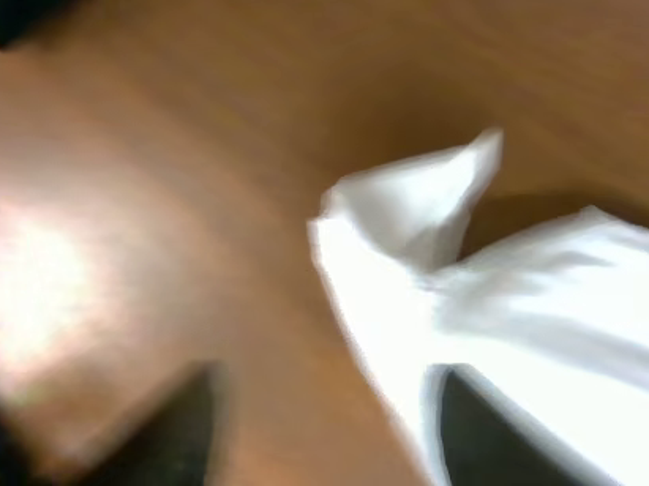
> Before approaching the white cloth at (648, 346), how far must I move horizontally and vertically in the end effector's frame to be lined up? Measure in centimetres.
Move 19.1 centimetres to the right and 13.4 centimetres down.
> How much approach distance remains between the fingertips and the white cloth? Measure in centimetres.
Around 16.9 centimetres forward.
